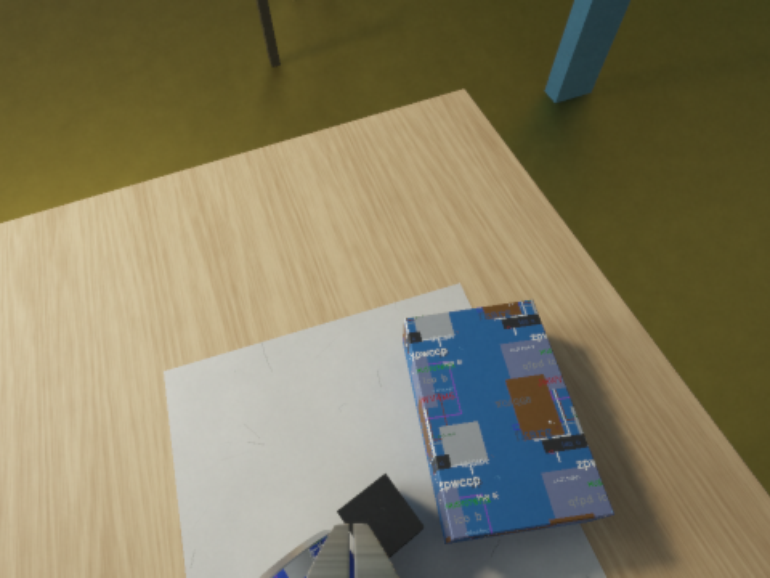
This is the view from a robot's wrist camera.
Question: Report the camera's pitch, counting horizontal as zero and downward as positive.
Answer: 59 degrees

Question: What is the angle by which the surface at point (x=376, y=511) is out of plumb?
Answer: 90 degrees

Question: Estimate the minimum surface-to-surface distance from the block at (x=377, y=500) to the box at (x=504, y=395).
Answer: 0.014 metres

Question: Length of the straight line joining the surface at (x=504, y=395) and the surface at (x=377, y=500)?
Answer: 0.105 metres

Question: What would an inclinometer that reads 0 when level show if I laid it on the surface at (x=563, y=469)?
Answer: 0 degrees

